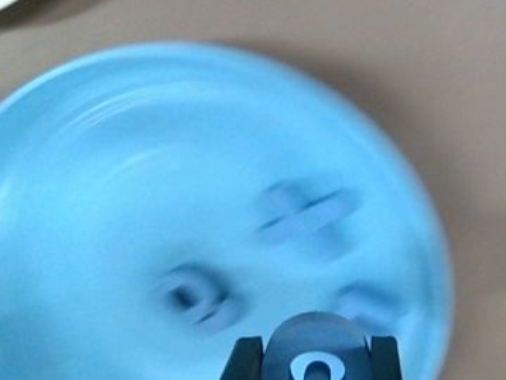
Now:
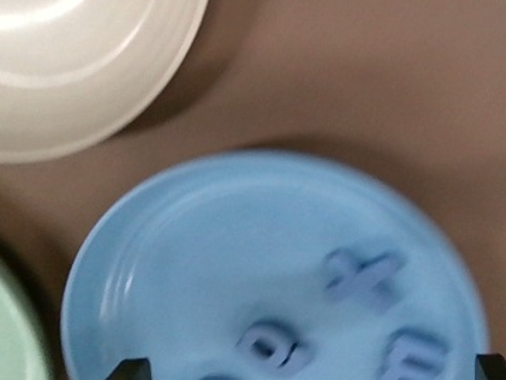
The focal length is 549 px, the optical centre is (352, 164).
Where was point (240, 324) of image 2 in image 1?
[159, 267]
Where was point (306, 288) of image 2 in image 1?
[239, 229]
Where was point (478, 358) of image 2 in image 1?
on the gripper
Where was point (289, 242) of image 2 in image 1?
[223, 169]
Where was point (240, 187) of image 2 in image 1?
[167, 94]
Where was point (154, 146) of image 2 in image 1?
[68, 39]
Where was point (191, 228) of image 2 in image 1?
[105, 143]
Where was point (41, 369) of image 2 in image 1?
out of view
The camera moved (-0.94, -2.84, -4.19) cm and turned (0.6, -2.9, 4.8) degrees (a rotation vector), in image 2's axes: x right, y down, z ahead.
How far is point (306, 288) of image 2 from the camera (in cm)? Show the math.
Match in image 1: (239, 229)
Lens distortion: small
With the camera's turn undone = (239, 229) rotated by (-0.6, 2.9, -4.8) degrees = (274, 242)
Disparity in y = 242 - 288 = -46 px
Pixels from centre = 242 - 164 = 78 px
Depth = (focal length * move down - pixels from centre * move ahead) / disparity = (549 * (-2.84) - 78 * (-4.19)) / (-46) = (-1559.16 - (-326.82)) / (-46) = -1232.34 / (-46) = 26.8 cm
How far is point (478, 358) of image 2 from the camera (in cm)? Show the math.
Match in image 1: it moves with the camera, so can't triangulate
Estimated depth ≈ 14.5 cm
